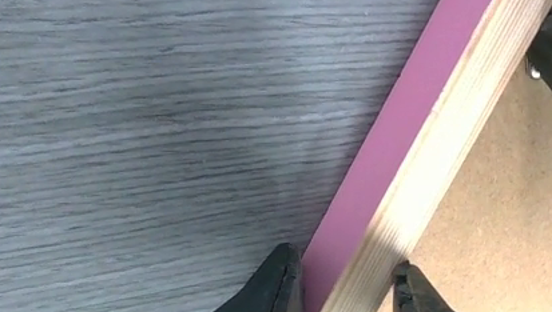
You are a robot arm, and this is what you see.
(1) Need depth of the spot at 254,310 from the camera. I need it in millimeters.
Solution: 104
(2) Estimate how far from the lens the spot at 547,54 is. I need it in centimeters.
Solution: 13.1
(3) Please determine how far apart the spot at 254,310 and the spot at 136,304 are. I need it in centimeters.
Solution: 5.0
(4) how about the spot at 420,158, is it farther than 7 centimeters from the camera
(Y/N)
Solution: Y
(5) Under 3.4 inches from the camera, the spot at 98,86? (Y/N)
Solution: N
